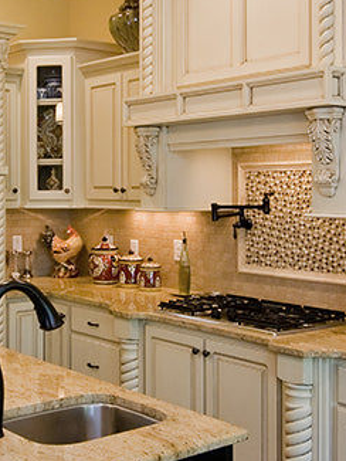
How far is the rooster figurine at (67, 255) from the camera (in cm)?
494.5
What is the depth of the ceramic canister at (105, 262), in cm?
460.9
